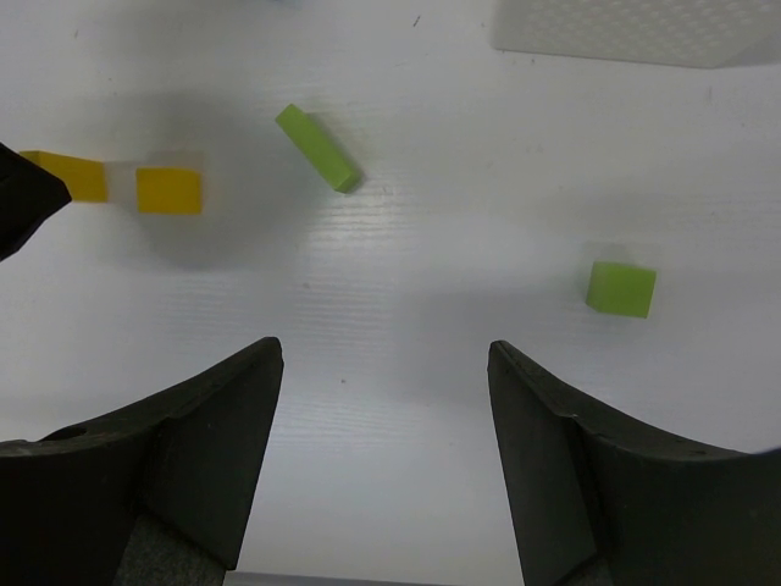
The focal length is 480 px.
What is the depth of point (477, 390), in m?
0.286
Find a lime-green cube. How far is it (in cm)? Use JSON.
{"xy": [622, 287], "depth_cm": 24.6}
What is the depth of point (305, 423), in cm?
30.1
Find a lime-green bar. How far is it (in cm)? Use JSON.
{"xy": [323, 153], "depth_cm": 25.2}
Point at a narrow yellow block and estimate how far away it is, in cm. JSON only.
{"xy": [166, 189], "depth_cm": 26.4}
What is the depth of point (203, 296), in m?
0.297
